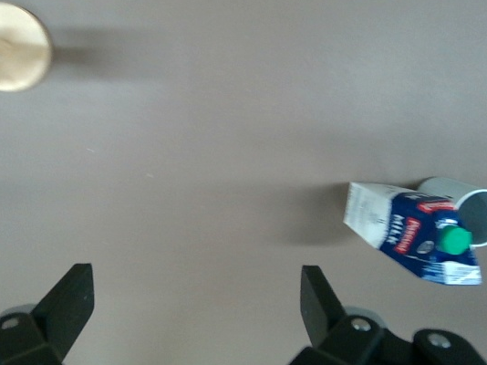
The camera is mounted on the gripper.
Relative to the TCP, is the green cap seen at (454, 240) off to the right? yes
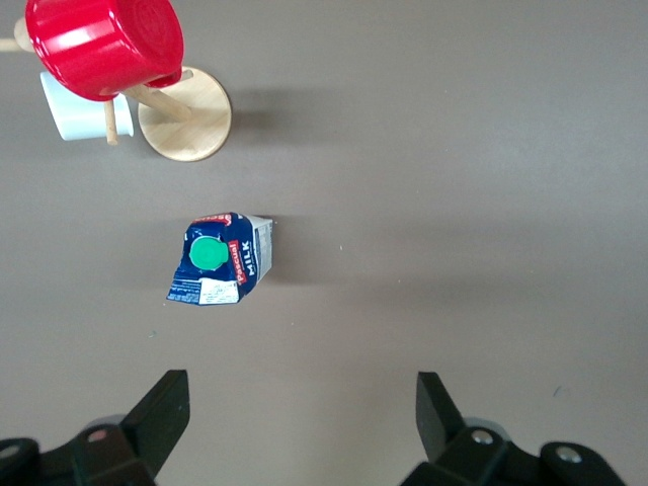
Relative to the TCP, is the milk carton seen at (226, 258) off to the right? no
